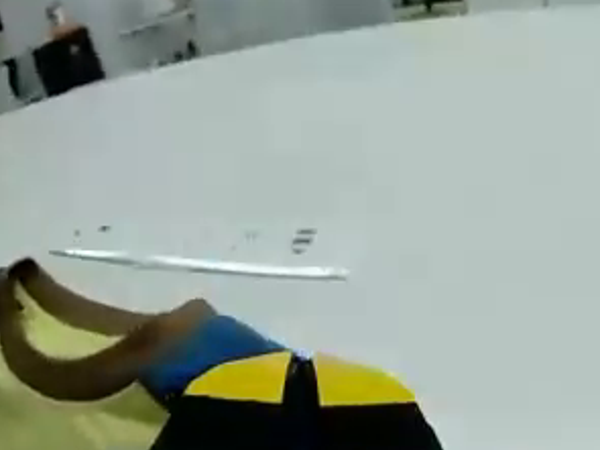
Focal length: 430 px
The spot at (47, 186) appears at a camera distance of 498 mm.
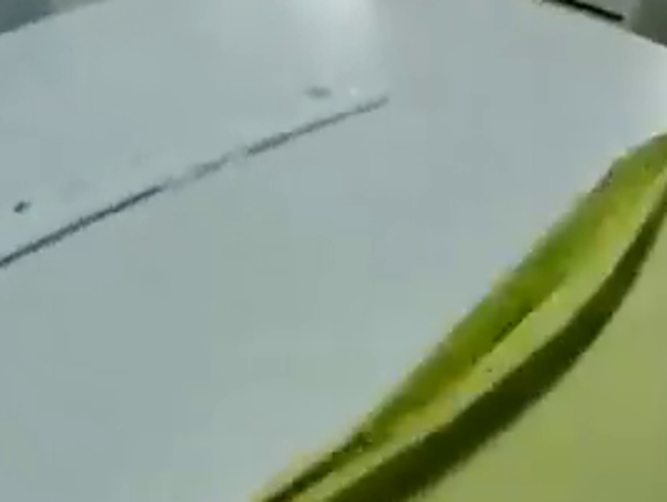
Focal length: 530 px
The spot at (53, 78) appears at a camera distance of 413 mm.
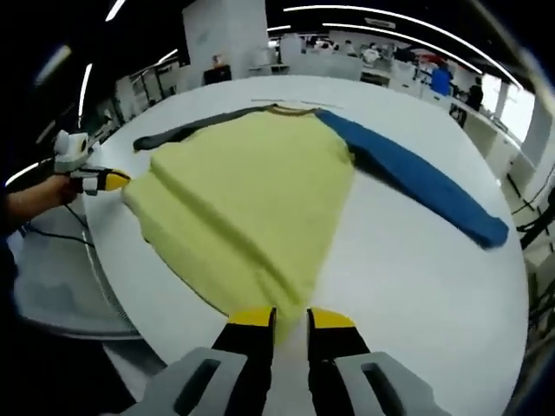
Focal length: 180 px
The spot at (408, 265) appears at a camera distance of 137 mm.
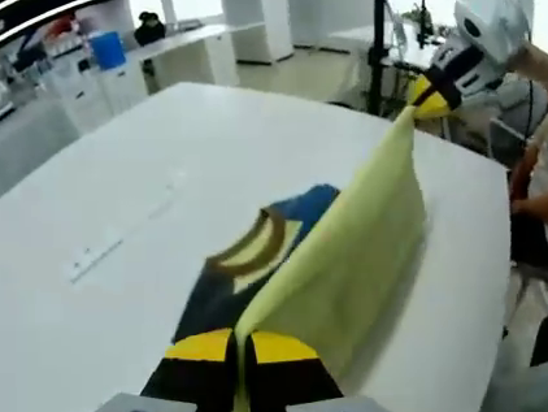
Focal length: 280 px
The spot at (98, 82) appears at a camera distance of 1737 mm.
